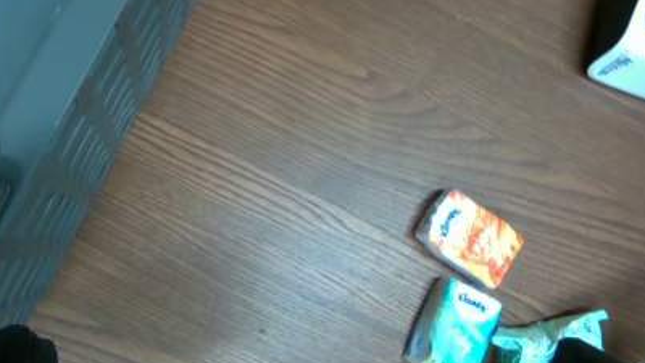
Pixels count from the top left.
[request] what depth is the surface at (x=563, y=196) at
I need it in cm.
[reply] Somewhere near 48.4 centimeters.
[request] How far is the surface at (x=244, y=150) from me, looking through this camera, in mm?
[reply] I'd say 430 millimeters.
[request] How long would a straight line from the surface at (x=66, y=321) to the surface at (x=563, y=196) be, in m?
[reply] The distance is about 0.432 meters.
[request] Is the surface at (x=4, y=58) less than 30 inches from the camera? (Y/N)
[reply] Y
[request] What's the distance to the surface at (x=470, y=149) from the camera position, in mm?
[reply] It's roughly 472 millimeters from the lens.
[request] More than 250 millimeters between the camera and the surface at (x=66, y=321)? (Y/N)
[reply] Y
